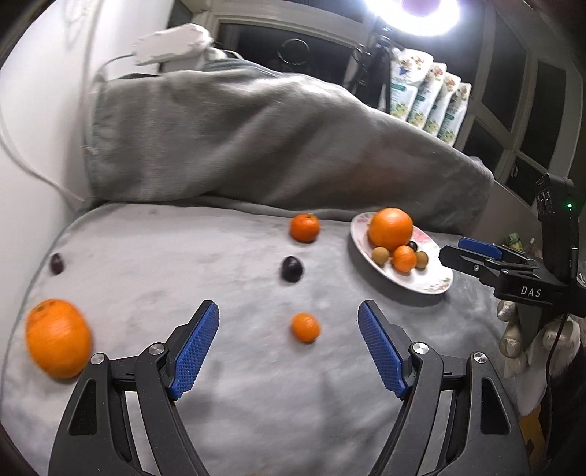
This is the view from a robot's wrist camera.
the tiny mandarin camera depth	19cm
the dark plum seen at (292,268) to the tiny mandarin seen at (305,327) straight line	7cm
